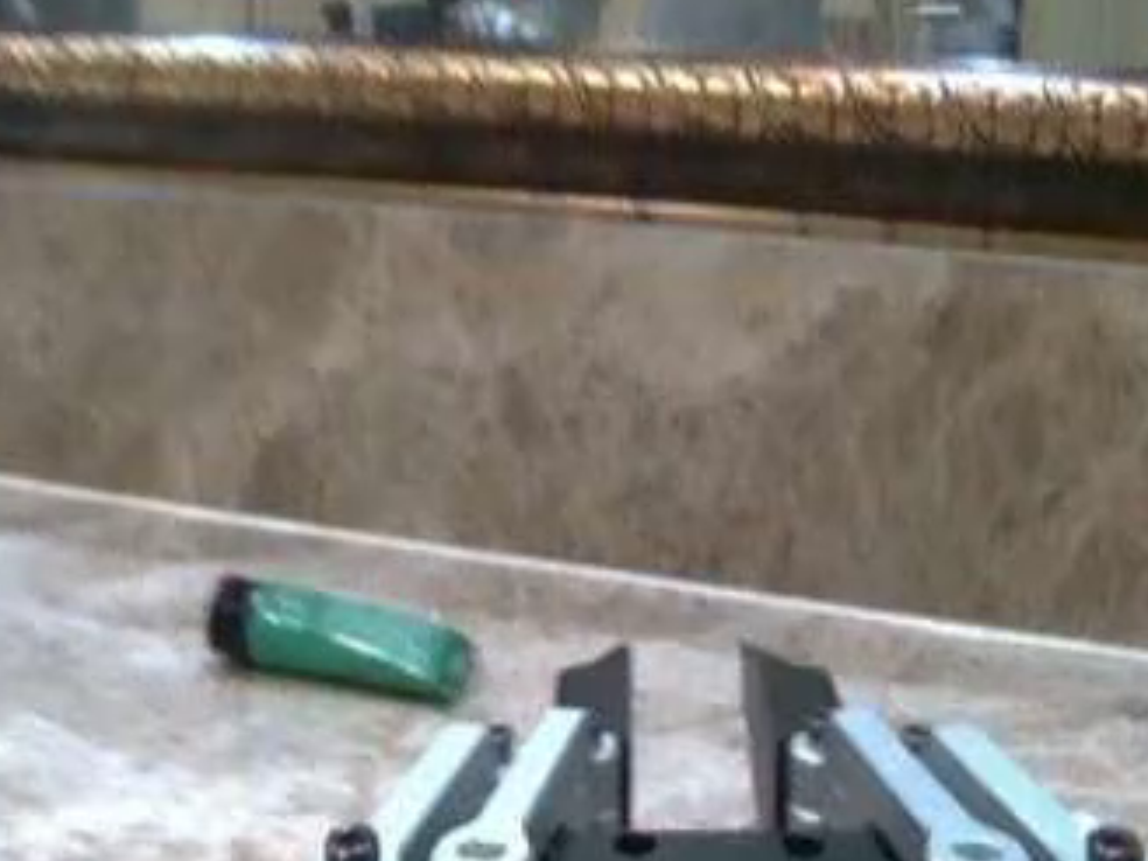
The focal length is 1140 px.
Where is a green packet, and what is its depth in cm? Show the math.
Position in the image: (337, 642)
Opposite edges: (209, 615), (474, 664)
Apparent size = √((474 - 209)² + (664 - 615)²) = 269 px
Real size ≈ 10.2 cm
Depth = focal length · real size / apparent size = 1140 · 10.2 / 269 = 43.2 cm
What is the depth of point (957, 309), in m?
0.473
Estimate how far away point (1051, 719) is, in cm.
42.9
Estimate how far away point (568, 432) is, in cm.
52.3
